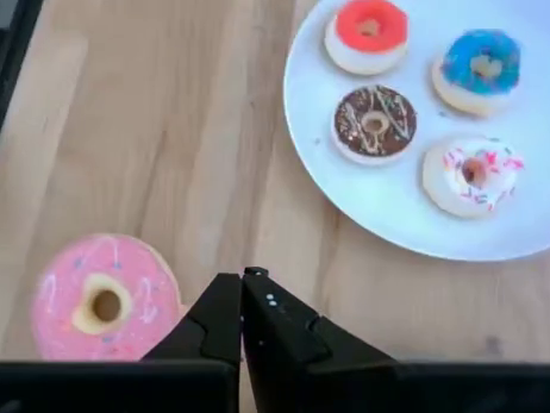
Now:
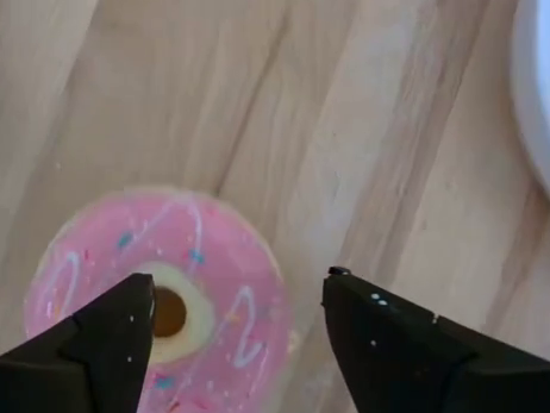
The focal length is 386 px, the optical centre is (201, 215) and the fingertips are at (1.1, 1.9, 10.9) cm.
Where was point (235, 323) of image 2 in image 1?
[141, 298]
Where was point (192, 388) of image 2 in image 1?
[122, 339]
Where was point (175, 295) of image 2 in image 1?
[109, 291]
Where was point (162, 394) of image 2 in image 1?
[106, 345]
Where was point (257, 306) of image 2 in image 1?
[151, 287]
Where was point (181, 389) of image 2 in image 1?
[116, 341]
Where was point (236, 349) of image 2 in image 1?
[143, 313]
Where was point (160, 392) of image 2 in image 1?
[105, 344]
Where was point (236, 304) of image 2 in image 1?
[140, 288]
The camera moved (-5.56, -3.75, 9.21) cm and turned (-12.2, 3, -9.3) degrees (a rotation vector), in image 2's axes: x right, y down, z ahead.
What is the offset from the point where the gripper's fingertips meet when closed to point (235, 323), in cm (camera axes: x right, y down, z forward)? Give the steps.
In image 1: (141, 298)
Lens distortion: small
With the camera's turn undone = (141, 298) rotated by (12.2, -3, 9.3) degrees = (116, 203)
Disparity in y = 203 - 323 = -120 px
Pixels from centre = 203 - 215 = -12 px
Depth = (focal length * move down - pixels from centre * move ahead) / disparity = (386 * (-3.75) - (-12) * 9.21) / (-120) = (-1447.5 - (-110.52)) / (-120) = -1336.98 / (-120) = 11.1 cm
Right of the camera = (x - centre x) * depth / focal length = (235 - 201) * 11.1 / 386 = 1.0 cm
Down from the camera = (y - centre y) * depth / focal length = (323 - 215) * 11.1 / 386 = 3.1 cm
From the fingertips = (right, down, depth) - fingertips = (1.0, 3.1, 11.1) - (1.1, 1.9, 10.9) = (-0.1, 1.2, 0.2) cm
If I closed now, would that point be between the fingertips? maybe
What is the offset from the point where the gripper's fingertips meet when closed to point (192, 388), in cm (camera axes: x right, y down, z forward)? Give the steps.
In image 1: (122, 339)
Lens distortion: small
With the camera's turn undone = (122, 339) rotated by (12.2, -3, 9.3) degrees = (92, 239)
Disparity in y = 239 - 388 = -149 px
Pixels from centre = 239 - 215 = 24 px
Depth = (focal length * move down - pixels from centre * move ahead) / disparity = (386 * (-3.75) - 24 * 9.21) / (-149) = (-1447.5 - 221.04) / (-149) = -1668.54 / (-149) = 11.2 cm
Right of the camera = (x - centre x) * depth / focal length = (192 - 201) * 11.2 / 386 = -0.3 cm
Down from the camera = (y - centre y) * depth / focal length = (388 - 215) * 11.2 / 386 = 5.0 cm
From the fingertips = (right, down, depth) - fingertips = (-0.3, 5.0, 11.2) - (1.1, 1.9, 10.9) = (-1.4, 3.1, 0.3) cm
If I closed now, would that point be between the fingertips? no
